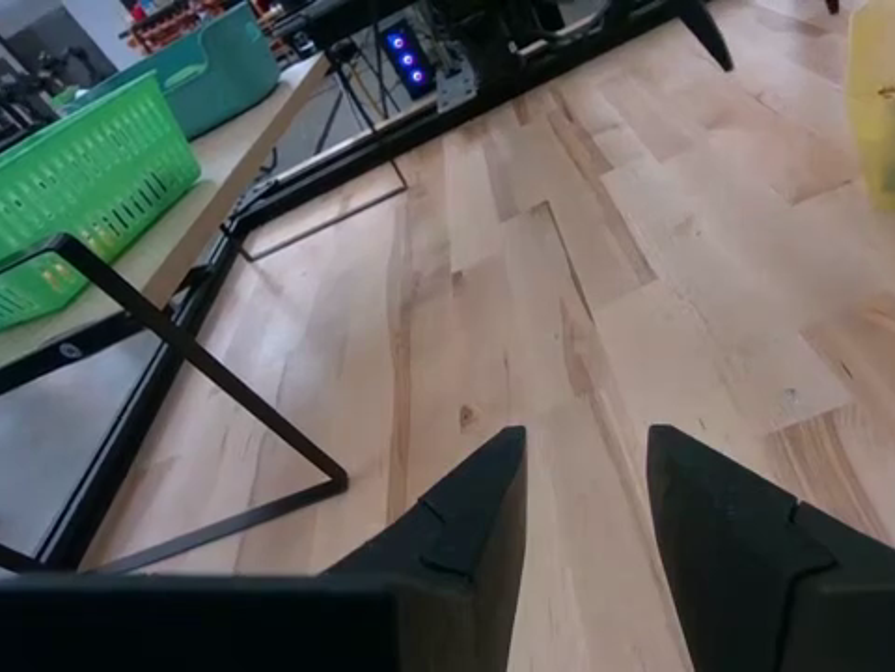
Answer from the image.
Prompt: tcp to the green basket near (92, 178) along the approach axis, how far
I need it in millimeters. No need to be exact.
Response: about 195 millimeters

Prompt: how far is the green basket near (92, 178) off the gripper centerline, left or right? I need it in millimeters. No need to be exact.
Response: 220 millimeters left

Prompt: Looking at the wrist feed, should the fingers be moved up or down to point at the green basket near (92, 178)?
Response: up

